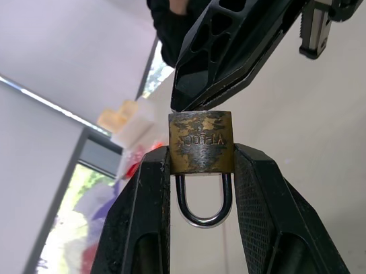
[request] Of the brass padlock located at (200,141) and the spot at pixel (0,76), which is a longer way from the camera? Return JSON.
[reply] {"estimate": "spot at pixel (0,76)"}
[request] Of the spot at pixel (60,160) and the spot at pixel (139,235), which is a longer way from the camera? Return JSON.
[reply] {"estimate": "spot at pixel (60,160)"}
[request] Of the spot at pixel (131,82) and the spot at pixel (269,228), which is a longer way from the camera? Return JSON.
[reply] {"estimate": "spot at pixel (131,82)"}
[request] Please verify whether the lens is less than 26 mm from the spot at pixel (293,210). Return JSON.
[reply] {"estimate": false}
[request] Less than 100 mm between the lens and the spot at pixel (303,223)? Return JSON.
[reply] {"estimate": true}
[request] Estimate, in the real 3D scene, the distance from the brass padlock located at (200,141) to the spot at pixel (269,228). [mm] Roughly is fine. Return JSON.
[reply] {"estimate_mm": 44}
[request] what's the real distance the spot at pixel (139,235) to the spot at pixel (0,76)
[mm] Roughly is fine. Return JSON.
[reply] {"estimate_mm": 937}
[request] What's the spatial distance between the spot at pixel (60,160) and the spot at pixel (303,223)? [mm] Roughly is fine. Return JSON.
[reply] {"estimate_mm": 797}
